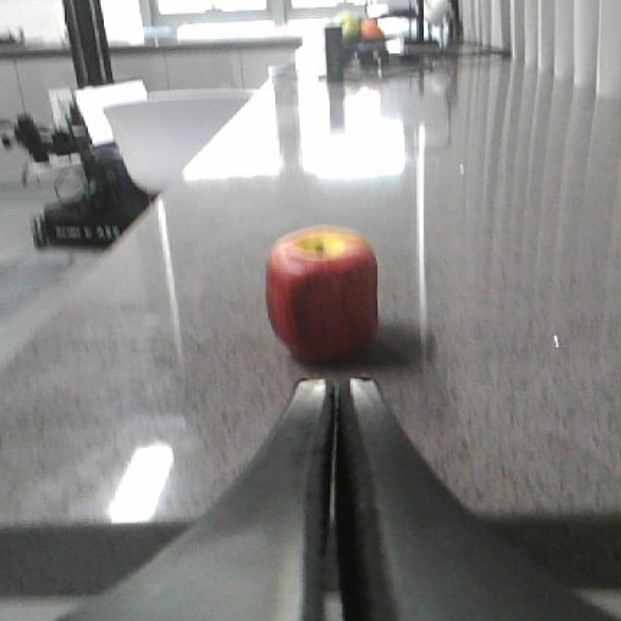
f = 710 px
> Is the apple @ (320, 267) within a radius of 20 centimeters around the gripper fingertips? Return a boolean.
false
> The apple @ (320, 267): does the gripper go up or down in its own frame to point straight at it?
down
